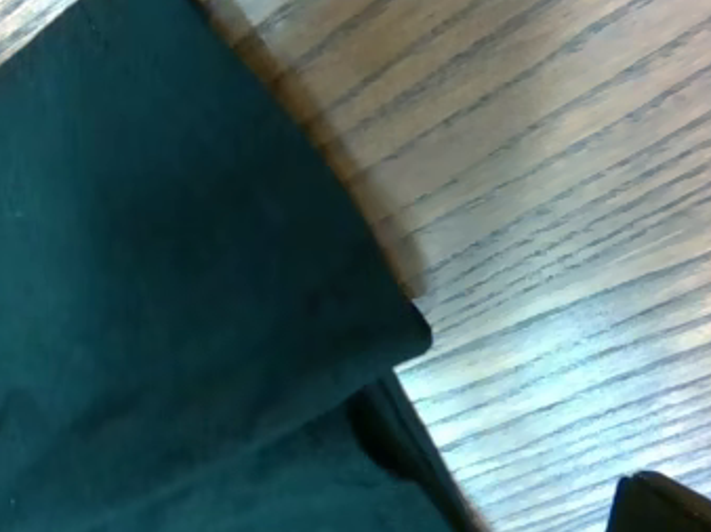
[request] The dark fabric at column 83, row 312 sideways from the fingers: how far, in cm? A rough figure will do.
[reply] 5 centimetres left
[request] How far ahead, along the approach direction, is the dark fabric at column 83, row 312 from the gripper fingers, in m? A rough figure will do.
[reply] Roughly 0.08 metres
